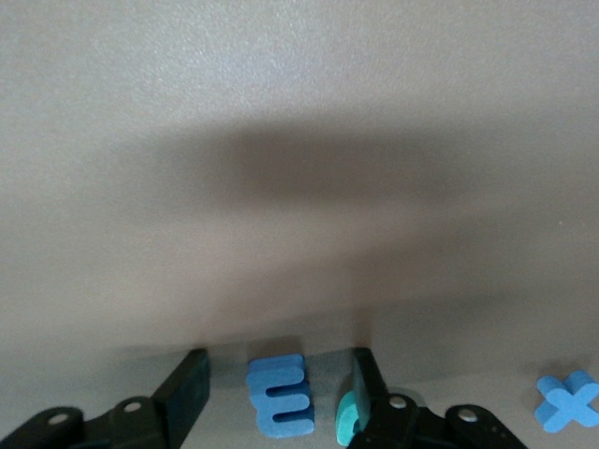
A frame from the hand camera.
i need the depth for the surface at (340,86)
Report lengths in millimeters. A rough figure will do. Leave out the unit.

118

Compute the depth of the surface at (249,137) in camera coordinates. Report lengths in millimeters. A rough figure will do. Leave out the unit.

123

For my depth test, please say which of the surface at (309,51) and the surface at (387,292) is the farther object.

surface at (387,292)

